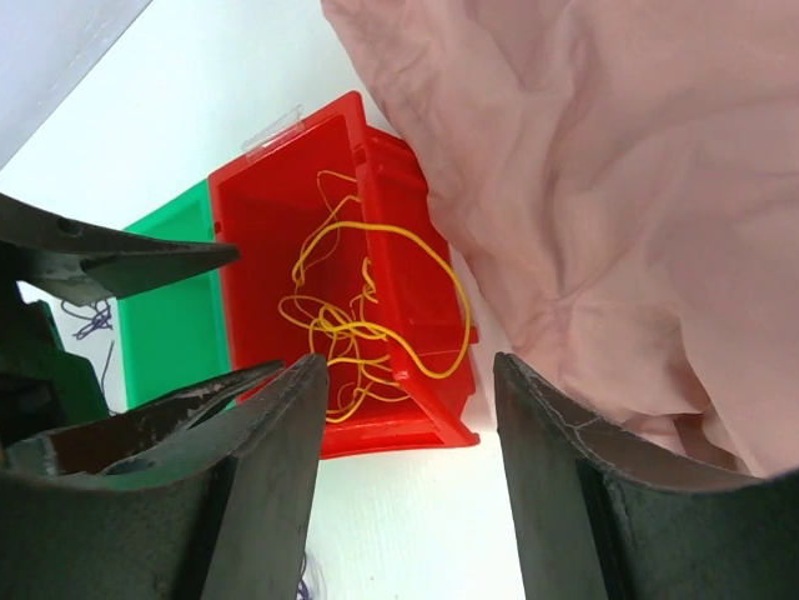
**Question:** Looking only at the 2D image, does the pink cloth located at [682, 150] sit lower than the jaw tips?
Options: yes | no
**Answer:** no

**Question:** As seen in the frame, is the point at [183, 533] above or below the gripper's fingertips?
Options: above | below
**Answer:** below

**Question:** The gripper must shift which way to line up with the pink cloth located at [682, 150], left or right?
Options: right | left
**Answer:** right

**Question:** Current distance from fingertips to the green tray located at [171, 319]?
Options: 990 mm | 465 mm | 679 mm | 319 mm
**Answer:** 319 mm

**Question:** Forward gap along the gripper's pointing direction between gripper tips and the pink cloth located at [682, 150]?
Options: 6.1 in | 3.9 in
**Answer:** 3.9 in

